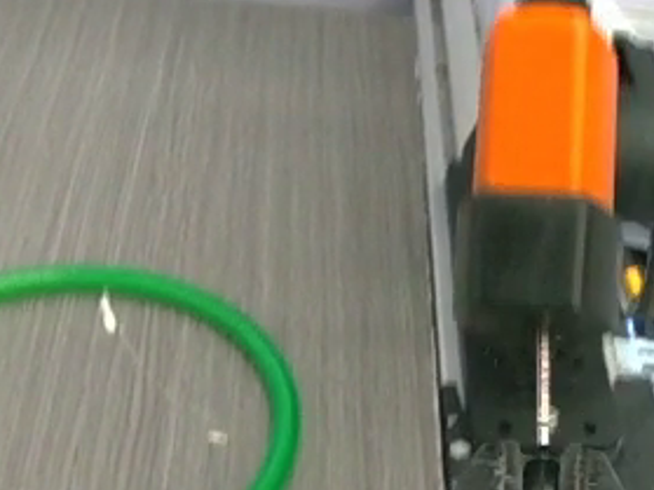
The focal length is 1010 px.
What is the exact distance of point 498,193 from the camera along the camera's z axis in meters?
0.133

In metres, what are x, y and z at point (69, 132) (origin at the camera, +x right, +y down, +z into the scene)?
(-0.133, -0.059, 0.595)

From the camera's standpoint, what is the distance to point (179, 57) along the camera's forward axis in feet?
2.141

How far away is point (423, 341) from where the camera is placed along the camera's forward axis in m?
0.494

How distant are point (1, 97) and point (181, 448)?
262 millimetres

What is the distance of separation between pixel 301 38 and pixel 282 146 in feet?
0.375

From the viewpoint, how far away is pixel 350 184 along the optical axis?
57.8cm

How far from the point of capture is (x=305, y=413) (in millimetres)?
460

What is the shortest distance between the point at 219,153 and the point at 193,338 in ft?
0.445

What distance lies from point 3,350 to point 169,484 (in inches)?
4.04

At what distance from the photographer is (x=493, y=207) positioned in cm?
13.3

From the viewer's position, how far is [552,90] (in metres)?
0.132

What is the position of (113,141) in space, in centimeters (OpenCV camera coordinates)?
(-11.0, -5.4, 59.1)

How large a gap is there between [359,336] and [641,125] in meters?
0.171

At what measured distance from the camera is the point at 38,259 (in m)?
0.522

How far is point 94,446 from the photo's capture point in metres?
0.443

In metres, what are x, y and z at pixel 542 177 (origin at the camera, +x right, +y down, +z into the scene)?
(0.028, -0.009, 0.131)

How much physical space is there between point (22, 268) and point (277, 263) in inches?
4.55
